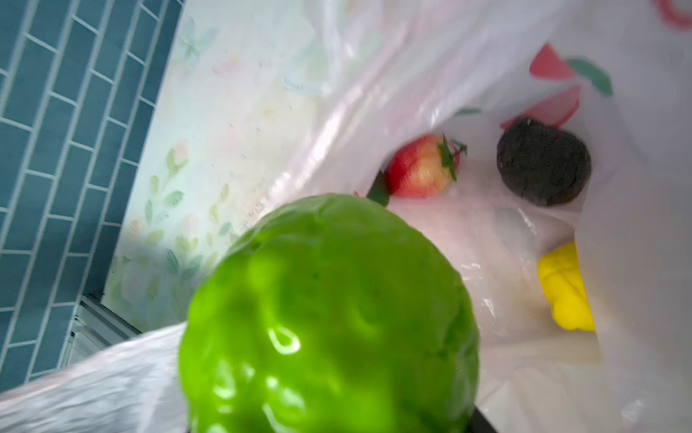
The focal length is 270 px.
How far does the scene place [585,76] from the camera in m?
0.268

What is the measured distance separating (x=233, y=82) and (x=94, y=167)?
31.9 centimetres

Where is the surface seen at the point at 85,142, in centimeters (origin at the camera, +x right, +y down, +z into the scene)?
(-48.0, -12.7, 48.3)

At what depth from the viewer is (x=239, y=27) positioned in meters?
0.470

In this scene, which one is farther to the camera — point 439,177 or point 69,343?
point 69,343

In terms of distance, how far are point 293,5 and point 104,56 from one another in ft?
1.197

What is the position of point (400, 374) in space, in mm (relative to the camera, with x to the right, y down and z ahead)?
(10, 28, 52)

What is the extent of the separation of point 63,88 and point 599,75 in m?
0.741

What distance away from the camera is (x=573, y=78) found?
27.1cm

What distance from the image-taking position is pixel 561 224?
0.834ft

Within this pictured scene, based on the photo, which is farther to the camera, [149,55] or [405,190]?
[149,55]

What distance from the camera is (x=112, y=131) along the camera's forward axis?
517 mm

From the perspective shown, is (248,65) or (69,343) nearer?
(248,65)

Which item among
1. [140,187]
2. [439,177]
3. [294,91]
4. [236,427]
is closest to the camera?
[236,427]

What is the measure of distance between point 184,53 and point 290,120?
31.1 centimetres

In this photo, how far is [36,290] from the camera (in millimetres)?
459

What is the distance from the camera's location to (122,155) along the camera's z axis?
0.537 m

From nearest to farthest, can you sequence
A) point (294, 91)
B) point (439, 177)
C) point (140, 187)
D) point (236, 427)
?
1. point (236, 427)
2. point (439, 177)
3. point (294, 91)
4. point (140, 187)

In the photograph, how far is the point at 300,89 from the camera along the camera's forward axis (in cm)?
40.1

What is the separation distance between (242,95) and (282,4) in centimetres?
14.9

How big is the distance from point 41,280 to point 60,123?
0.858 ft

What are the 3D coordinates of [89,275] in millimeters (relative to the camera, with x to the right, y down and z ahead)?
(-516, 110, 525)

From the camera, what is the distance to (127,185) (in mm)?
552
